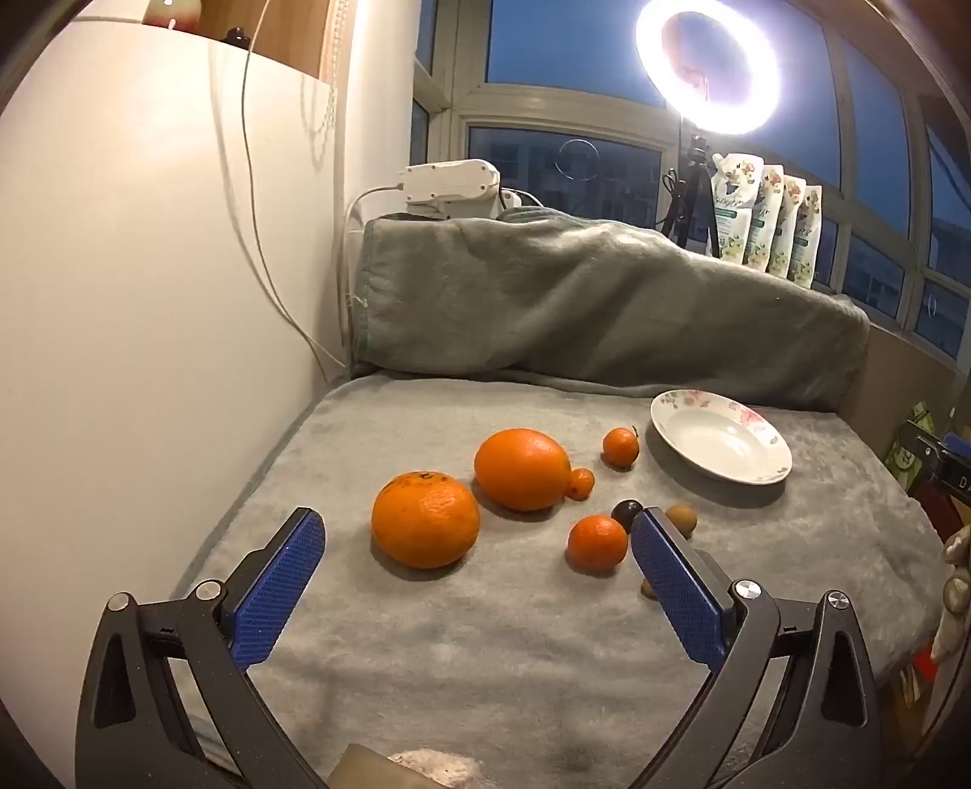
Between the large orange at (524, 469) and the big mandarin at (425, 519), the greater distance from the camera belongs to the large orange.
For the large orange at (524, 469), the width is 7.5cm.
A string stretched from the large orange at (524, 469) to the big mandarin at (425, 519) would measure 8.7cm.
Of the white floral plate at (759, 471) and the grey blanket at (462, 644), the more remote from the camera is the white floral plate.
